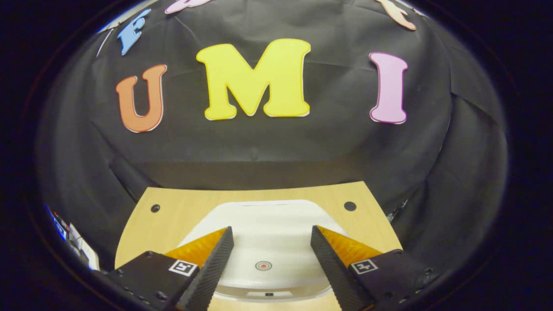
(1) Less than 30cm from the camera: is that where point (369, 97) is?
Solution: No.
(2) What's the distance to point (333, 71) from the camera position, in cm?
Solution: From the lens, point (333, 71) is about 39.9cm away.
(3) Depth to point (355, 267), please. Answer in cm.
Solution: Looking through the camera, point (355, 267) is about 5.9cm away.
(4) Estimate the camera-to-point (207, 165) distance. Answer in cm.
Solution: Point (207, 165) is at a depth of 58.7cm.
